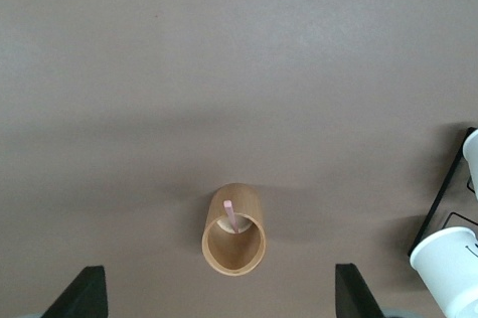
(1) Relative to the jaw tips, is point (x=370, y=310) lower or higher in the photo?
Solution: Lower.
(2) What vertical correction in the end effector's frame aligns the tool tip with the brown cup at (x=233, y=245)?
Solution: Down by 151 millimeters.
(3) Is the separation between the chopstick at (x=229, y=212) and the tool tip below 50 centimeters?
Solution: yes
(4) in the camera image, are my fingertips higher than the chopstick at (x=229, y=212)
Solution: No.
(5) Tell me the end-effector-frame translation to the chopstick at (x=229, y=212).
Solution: Left by 8 millimeters, down by 76 millimeters and forward by 293 millimeters.
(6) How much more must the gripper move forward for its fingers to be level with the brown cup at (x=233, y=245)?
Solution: About 373 millimeters.
